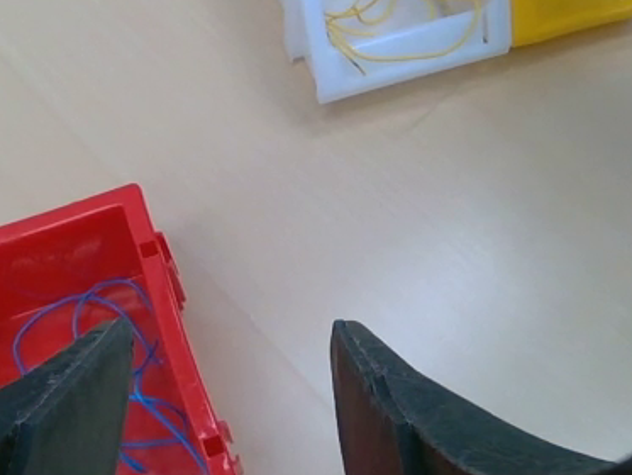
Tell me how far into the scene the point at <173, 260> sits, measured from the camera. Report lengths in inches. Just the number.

13.2

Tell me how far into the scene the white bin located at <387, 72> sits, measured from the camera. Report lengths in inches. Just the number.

15.2

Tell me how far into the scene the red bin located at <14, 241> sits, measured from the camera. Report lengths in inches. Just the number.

11.1

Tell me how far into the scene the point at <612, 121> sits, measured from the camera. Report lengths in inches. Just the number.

16.5

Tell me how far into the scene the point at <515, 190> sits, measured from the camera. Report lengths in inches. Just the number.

15.5

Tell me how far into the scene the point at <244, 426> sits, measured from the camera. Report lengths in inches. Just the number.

12.9

